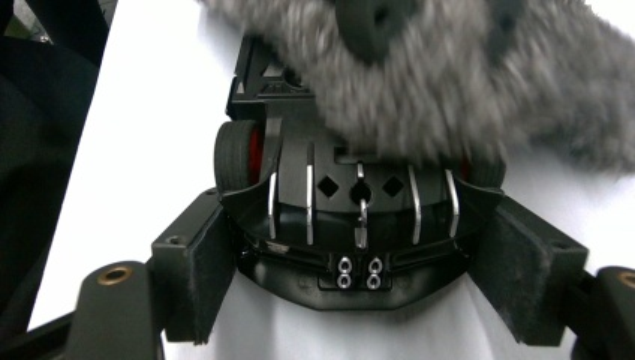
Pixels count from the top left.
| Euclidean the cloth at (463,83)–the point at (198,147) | 9 cm |
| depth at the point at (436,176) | 6 cm |
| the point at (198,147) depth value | 12 cm |
